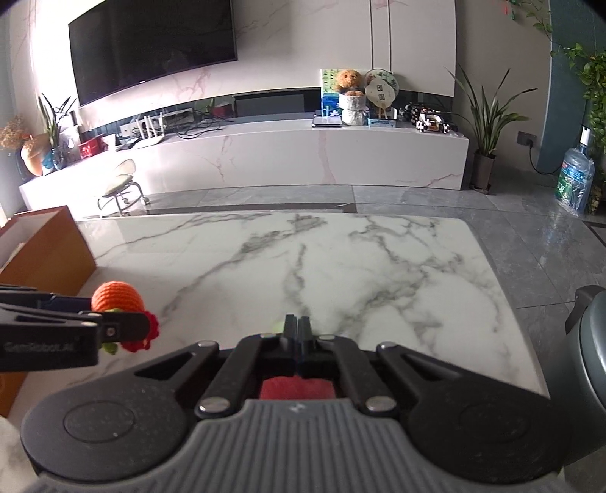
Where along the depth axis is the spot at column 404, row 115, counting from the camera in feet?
Roughly 4.5ft from the viewpoint.
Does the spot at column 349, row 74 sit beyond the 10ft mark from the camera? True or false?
False.
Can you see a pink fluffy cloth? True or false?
False.
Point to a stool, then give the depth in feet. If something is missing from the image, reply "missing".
column 121, row 190, 4.3ft
